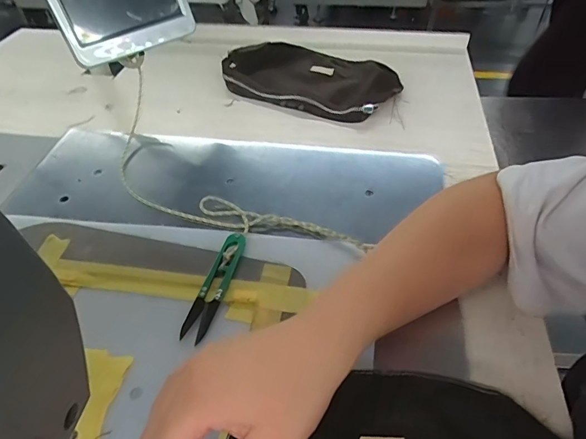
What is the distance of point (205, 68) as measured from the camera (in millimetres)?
646

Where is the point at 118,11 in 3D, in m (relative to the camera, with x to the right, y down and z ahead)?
(-0.196, -0.234, 0.485)

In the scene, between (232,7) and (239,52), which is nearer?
(239,52)

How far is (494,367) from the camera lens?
32.8cm

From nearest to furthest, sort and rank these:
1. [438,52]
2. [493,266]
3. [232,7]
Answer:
[493,266] → [438,52] → [232,7]

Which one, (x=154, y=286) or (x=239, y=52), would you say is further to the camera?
(x=239, y=52)

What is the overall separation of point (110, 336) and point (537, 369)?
0.333 m

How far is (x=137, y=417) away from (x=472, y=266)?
0.866 ft

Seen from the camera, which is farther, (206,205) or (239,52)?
(239,52)

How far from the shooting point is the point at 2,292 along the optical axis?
0.447 ft

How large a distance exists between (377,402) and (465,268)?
0.379ft

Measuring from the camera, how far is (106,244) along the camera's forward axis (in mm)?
407

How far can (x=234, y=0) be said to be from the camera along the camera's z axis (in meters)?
2.351

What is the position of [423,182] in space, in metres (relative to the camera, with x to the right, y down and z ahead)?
(0.144, -0.041, 0.473)

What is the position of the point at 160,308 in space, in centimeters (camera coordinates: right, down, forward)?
(-11.0, 7.4, 35.7)

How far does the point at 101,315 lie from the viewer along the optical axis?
357 millimetres

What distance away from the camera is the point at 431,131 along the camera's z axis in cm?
53.9

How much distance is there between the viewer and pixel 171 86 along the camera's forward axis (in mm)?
629

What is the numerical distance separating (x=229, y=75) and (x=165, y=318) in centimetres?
40.4

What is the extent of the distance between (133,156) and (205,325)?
237 millimetres

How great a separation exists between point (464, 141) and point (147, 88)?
17.56 inches

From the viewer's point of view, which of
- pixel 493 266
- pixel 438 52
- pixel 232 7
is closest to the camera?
pixel 493 266

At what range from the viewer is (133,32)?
498 millimetres
